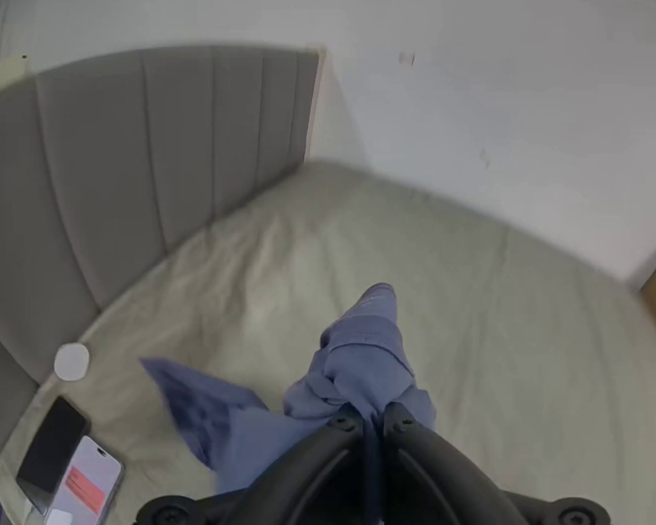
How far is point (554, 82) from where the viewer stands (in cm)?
55.4

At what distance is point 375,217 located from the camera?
0.689 m

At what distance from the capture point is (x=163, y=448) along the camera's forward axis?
0.241 m

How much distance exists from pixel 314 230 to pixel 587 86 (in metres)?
0.933

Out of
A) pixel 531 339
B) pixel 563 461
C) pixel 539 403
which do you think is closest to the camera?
pixel 563 461

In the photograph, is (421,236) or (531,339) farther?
(421,236)

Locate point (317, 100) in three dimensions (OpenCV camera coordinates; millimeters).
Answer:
(-51, -558, 887)

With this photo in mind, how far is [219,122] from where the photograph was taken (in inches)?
19.47

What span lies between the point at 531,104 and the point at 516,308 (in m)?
0.642

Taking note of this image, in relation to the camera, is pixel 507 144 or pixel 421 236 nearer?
pixel 421 236

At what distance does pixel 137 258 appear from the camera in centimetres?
42.0

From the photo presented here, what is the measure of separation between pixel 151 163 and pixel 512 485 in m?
0.685

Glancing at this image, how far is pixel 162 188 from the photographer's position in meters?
0.429

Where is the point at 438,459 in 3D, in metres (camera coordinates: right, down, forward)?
(0.028, 0.054, 0.060)

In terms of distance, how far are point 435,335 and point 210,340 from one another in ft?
1.102

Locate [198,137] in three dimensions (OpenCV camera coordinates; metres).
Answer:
(-0.241, -0.226, 0.461)

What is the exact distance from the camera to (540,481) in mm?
224

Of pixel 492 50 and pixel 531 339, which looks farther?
pixel 492 50

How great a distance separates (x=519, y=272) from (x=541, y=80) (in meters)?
0.604

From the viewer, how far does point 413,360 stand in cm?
37.7

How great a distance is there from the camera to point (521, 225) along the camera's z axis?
843 mm

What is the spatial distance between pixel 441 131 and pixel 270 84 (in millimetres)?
541

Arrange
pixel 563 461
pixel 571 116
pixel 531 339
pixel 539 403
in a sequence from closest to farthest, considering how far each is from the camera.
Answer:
1. pixel 563 461
2. pixel 539 403
3. pixel 531 339
4. pixel 571 116
